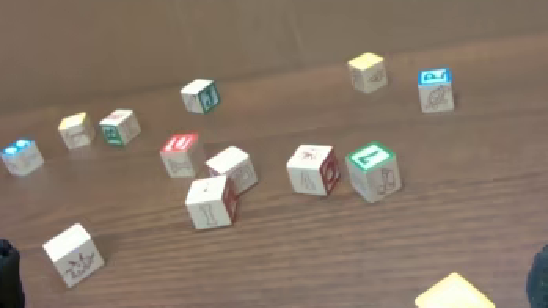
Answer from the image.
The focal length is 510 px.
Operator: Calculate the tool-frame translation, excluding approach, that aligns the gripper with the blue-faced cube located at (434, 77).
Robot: 135 mm right, 125 mm down
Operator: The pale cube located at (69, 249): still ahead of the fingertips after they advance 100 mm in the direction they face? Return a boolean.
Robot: true
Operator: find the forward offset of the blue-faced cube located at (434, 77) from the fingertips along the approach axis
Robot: roughly 366 mm
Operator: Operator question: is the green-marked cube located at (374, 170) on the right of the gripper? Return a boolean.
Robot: true
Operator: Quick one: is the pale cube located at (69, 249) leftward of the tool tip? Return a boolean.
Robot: true
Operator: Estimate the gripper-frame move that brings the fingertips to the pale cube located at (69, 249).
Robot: 169 mm left, 208 mm down, 228 mm forward
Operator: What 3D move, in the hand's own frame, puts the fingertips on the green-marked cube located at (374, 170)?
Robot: 63 mm right, 148 mm down, 248 mm forward
